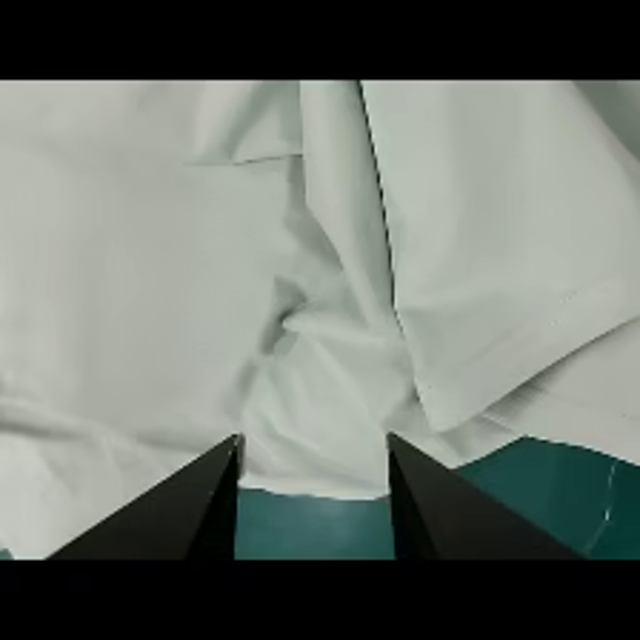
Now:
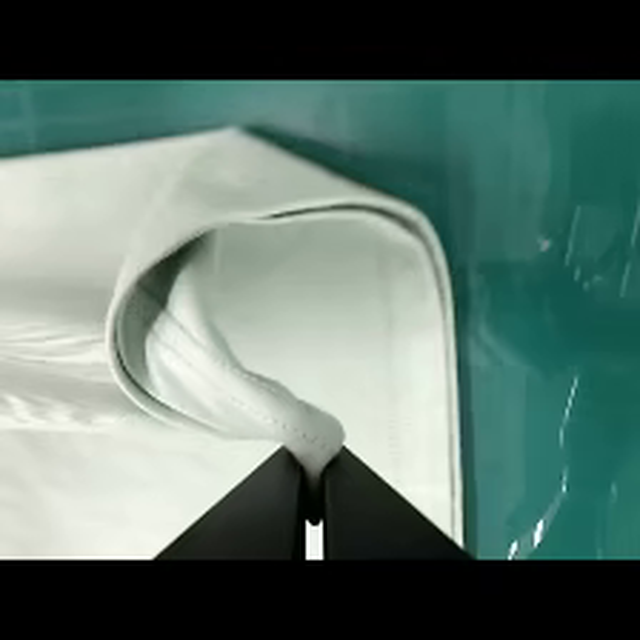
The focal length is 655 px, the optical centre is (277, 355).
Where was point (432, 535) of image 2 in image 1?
on the gripper
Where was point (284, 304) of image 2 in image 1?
out of view
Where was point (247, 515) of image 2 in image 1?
on the gripper
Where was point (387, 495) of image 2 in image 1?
on the gripper
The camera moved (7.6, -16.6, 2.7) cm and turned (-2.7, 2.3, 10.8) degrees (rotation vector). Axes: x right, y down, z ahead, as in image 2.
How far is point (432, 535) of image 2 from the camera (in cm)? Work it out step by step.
Match in image 1: it moves with the camera, so can't triangulate
Depth ≈ 11.4 cm
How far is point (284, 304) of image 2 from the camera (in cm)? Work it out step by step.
Match in image 1: out of view, so can't triangulate
Depth ≈ 25.6 cm
